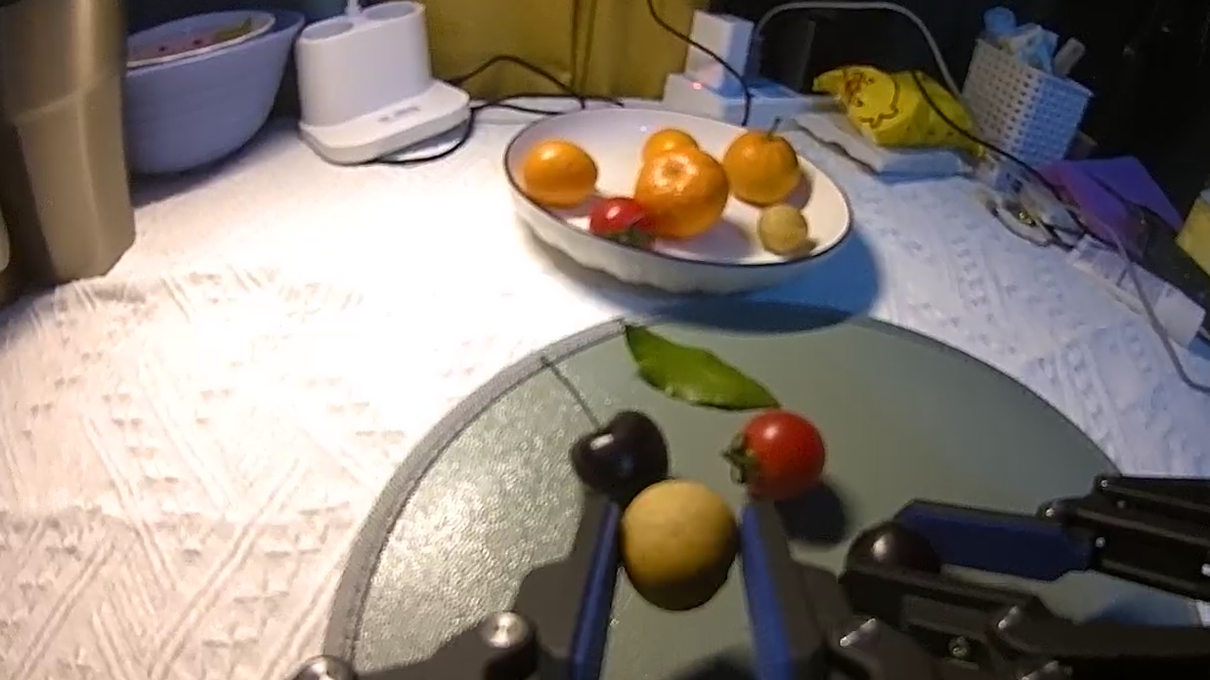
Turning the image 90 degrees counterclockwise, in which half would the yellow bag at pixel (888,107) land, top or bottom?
top
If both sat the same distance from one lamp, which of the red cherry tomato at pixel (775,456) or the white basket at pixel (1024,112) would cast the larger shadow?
the white basket
